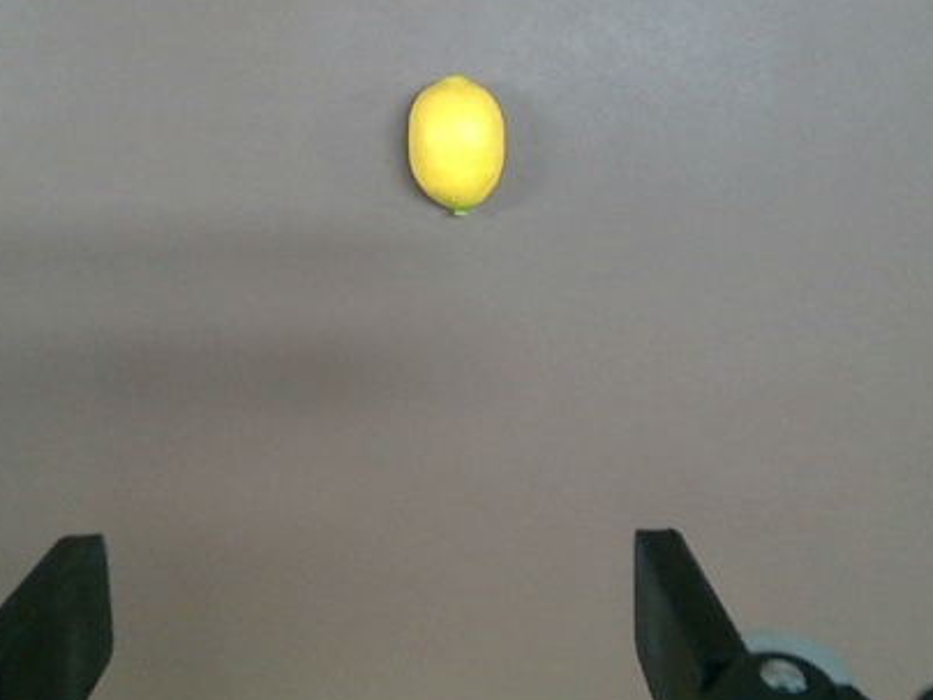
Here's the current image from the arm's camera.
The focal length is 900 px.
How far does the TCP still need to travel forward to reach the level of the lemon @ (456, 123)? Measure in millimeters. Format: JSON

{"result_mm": 408}

